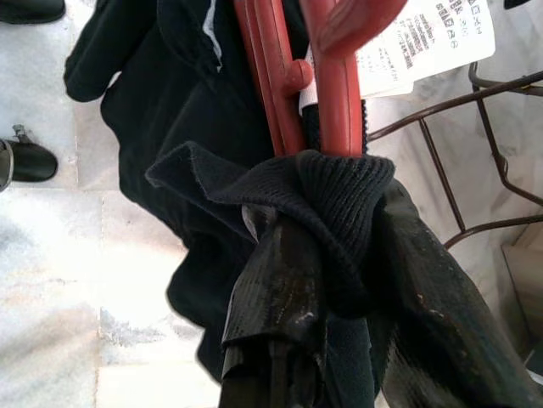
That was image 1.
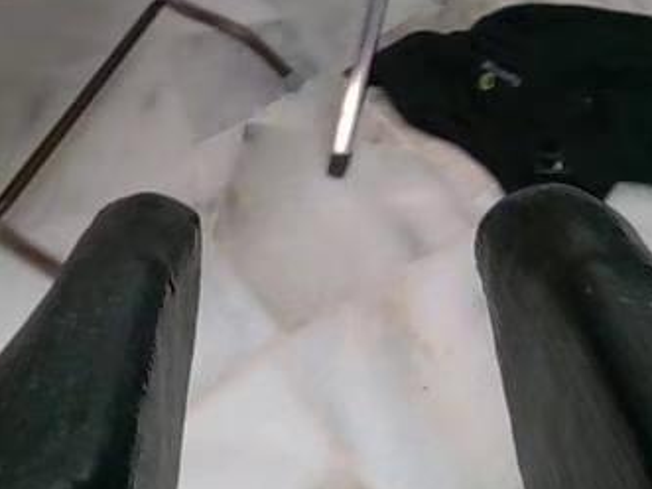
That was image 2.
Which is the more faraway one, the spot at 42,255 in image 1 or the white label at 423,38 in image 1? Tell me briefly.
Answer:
The spot at 42,255 in image 1 sits farther back.
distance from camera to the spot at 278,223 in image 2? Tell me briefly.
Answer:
It's roughly 96.3 cm from the lens.
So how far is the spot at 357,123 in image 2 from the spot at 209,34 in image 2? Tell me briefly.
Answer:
approx 31.4 cm
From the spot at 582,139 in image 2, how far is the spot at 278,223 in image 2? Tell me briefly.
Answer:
Around 40.3 cm, point to point.
